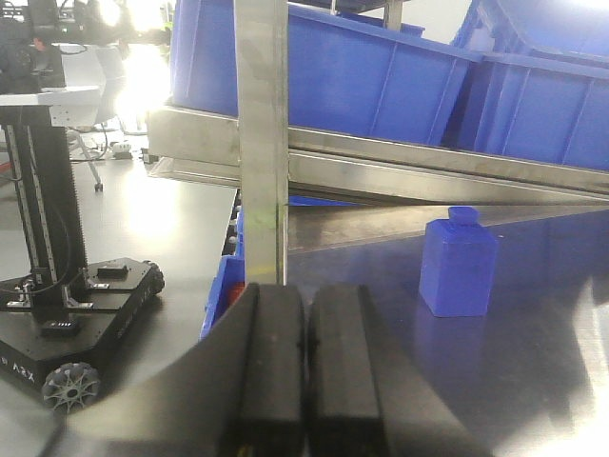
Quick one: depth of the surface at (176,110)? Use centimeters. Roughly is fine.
Estimated at 65 centimeters.

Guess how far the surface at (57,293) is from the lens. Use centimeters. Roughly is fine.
Roughly 154 centimeters.

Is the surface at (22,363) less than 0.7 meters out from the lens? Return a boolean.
false

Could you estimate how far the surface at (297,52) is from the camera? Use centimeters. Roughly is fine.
The camera is 69 centimeters from the surface at (297,52).

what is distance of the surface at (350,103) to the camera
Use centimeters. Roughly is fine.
73 centimeters.

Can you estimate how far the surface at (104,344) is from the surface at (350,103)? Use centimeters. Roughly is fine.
roughly 114 centimeters

